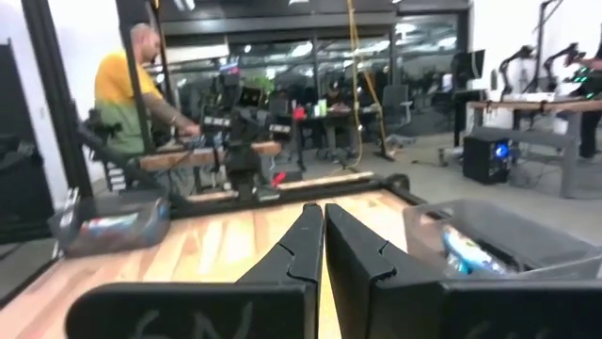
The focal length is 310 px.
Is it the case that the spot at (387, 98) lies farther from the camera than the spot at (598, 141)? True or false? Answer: true
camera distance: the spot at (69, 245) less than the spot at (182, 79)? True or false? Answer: true
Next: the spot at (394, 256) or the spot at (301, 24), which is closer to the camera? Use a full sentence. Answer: Out of the spot at (394, 256) and the spot at (301, 24), closest to the camera is the spot at (394, 256).
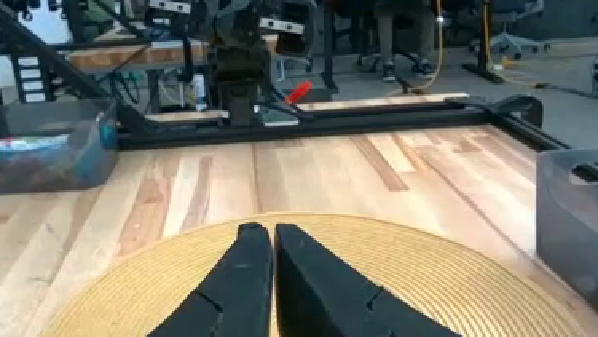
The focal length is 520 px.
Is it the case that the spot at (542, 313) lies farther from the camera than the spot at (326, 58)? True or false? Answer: false
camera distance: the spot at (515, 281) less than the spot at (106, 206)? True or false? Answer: true
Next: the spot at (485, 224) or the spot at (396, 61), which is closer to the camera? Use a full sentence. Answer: Out of the spot at (485, 224) and the spot at (396, 61), closest to the camera is the spot at (485, 224).
